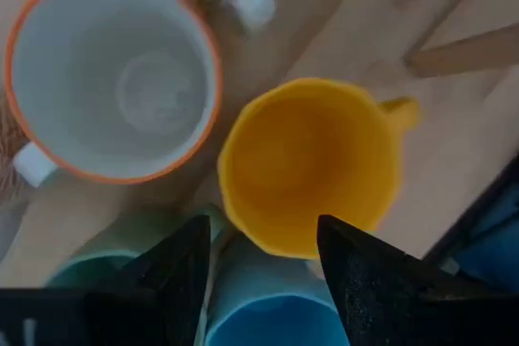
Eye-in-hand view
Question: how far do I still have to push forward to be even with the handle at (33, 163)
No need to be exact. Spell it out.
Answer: thirty-eight millimetres

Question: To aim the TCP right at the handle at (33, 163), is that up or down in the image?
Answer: up

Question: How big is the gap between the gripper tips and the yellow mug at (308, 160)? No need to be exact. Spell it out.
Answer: one hundred twenty-eight millimetres

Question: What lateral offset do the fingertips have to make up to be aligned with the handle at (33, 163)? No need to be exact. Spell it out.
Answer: one hundred five millimetres left

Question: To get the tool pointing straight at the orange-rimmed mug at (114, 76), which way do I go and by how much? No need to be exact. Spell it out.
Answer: ninety-four millimetres left, then forty-seven millimetres up

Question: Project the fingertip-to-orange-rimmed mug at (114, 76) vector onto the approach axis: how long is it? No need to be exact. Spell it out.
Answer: one hundred nineteen millimetres

